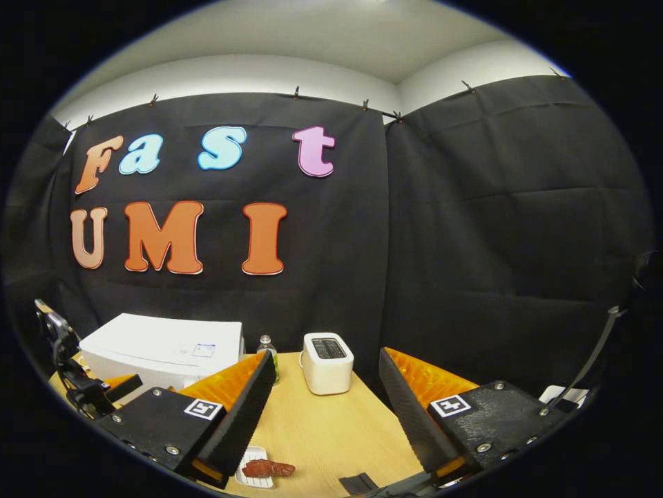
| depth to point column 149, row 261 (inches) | 25.3 |
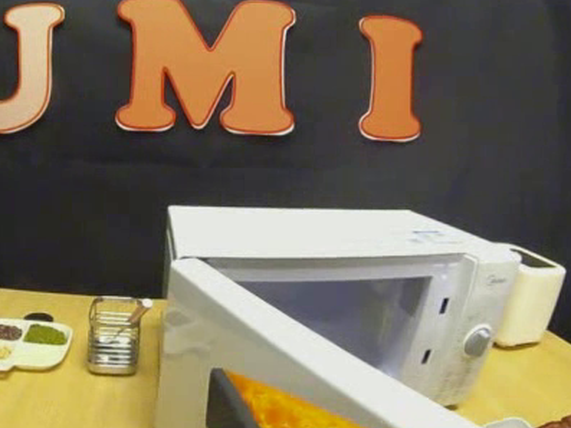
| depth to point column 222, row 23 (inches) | 34.2 |
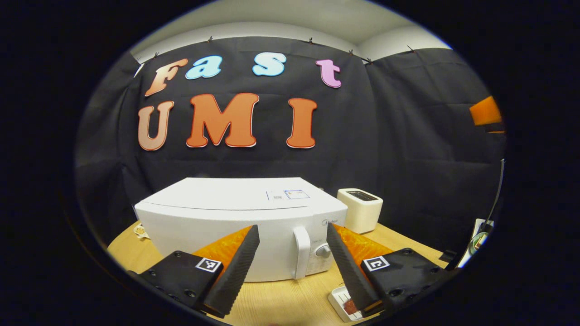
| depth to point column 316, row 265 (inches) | 8.8 |
